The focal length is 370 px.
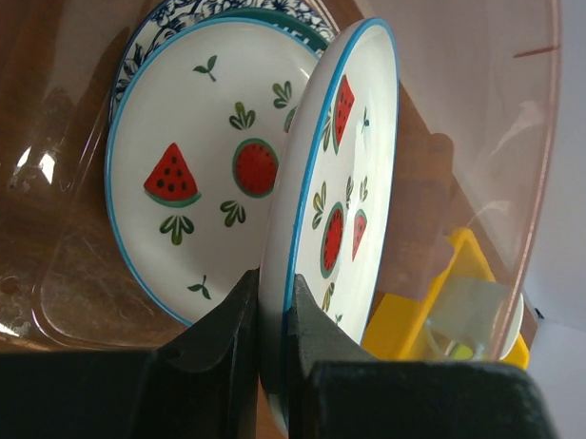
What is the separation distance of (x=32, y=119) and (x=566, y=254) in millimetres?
712

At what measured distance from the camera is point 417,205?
1.055ft

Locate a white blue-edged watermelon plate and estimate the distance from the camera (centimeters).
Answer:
(352, 169), 21.2 centimeters

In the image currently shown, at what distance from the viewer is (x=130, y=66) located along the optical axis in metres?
0.19

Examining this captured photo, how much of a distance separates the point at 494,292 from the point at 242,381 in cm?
23.4

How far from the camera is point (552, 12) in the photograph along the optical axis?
0.758ft

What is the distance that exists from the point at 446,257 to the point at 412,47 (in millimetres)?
182

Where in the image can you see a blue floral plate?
[200, 3]

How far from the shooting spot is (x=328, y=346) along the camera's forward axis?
0.08 metres

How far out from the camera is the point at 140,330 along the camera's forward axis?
25.6 cm

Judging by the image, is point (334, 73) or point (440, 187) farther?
point (440, 187)

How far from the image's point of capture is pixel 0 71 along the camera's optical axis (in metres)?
0.19

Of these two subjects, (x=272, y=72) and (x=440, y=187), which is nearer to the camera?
(x=272, y=72)

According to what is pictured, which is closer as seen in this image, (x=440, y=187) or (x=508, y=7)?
(x=508, y=7)

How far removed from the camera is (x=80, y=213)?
223 mm

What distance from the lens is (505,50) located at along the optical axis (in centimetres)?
26.0

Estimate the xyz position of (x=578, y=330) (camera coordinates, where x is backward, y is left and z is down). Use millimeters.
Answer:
(-823, -646, 250)

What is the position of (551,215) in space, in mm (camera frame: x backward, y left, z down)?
(-524, -371, -6)

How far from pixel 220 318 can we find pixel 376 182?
0.632ft
